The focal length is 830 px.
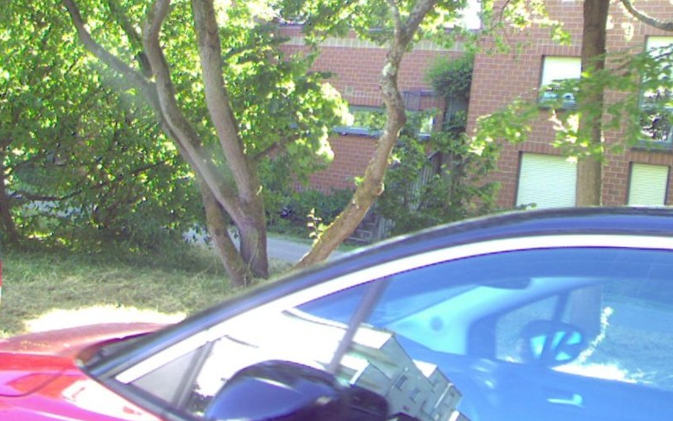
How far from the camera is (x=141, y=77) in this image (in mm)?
9135

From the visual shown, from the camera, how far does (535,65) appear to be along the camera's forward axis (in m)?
19.8

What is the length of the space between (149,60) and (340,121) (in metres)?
2.61

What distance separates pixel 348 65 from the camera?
24.3 meters

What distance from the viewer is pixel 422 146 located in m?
11.1

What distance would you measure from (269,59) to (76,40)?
220 centimetres

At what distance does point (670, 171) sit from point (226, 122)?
1305 centimetres

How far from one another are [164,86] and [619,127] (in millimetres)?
5108

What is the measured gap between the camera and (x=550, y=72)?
19.7m

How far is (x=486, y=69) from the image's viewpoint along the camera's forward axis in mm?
20312

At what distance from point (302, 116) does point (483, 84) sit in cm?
1192

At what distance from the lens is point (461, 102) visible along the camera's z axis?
2146 centimetres

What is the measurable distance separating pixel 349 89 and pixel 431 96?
2.56 m

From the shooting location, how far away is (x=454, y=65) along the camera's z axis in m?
21.4

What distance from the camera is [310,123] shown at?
10805mm

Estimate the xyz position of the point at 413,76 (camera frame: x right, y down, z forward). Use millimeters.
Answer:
(2166, -3670, 23361)

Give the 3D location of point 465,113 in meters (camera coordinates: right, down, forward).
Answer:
(3.38, -2.47, 21.81)

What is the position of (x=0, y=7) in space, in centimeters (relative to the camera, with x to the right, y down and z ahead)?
(-363, -211, 875)
